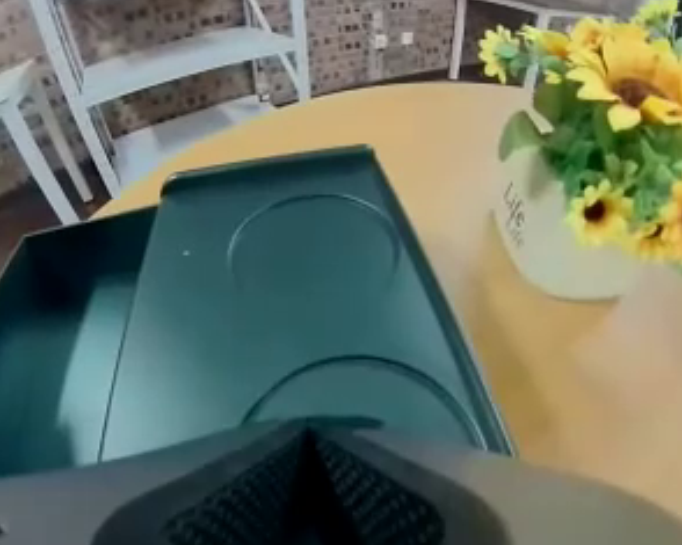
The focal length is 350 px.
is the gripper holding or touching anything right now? nothing that can be clearly seen
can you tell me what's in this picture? a dark green box with its lid partly off sits on a round wooden table next to a pale pot of yellow flowers, with white shelves and a brick-patterned wall behind.
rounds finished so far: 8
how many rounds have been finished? 8 rounds
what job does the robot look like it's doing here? it looks like it's opening or closing a dark green box.
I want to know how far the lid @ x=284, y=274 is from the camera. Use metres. 0.15 m
